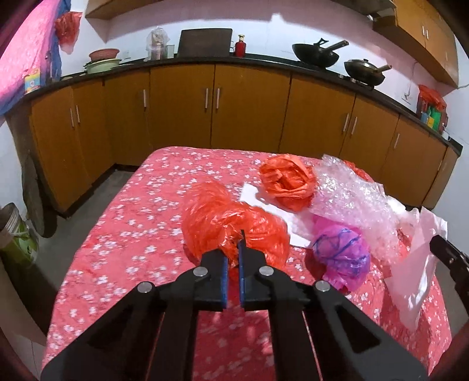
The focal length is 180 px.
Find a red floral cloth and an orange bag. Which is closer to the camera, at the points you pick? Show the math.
Red floral cloth: pixel (134, 243), depth: about 18.1 cm
Orange bag: pixel (285, 178), depth: about 22.0 cm
Compare the depths: 18.1 < 22.0
Closer to the camera: red floral cloth
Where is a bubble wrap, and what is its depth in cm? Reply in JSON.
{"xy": [354, 201], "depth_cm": 16.5}
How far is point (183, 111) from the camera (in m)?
0.892
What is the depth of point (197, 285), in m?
0.071
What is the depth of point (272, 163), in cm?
22.9
